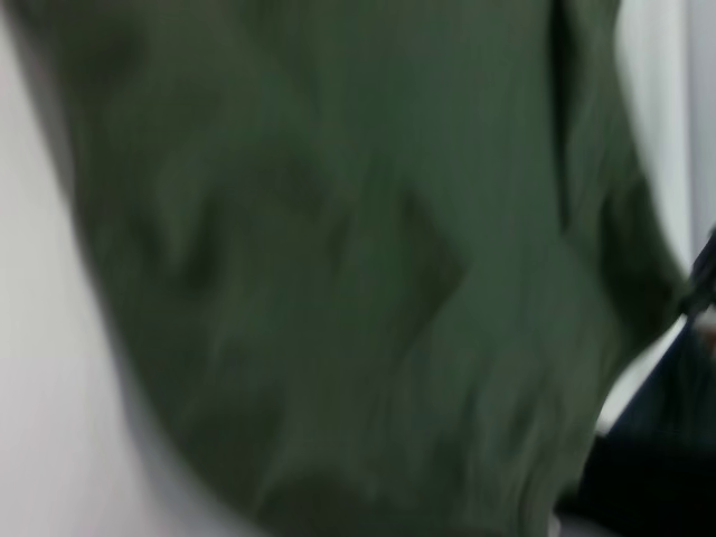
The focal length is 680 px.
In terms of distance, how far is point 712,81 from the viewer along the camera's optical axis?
79.0 centimetres

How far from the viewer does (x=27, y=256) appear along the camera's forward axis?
0.235 metres

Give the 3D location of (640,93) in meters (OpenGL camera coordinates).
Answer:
(0.260, 0.161, -0.617)

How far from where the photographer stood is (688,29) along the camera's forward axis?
792mm

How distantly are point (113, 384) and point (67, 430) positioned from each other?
23 mm

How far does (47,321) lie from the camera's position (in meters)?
0.242

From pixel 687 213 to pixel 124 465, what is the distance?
0.737m

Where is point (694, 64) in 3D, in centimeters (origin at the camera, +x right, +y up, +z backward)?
(39.8, 24.2, -79.7)

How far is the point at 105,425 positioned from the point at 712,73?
30.95 inches

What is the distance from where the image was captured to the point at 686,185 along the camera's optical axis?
801mm

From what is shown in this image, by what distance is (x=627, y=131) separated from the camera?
58.7 centimetres

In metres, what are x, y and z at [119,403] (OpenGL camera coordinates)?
(-0.090, -0.051, -0.266)

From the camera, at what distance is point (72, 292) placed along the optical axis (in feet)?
0.814

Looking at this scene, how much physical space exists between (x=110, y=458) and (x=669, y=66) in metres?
0.686

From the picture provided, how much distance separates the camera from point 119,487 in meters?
0.268

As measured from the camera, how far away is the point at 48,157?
0.239 metres

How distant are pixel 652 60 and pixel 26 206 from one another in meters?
0.609

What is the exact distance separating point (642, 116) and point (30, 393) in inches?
22.45
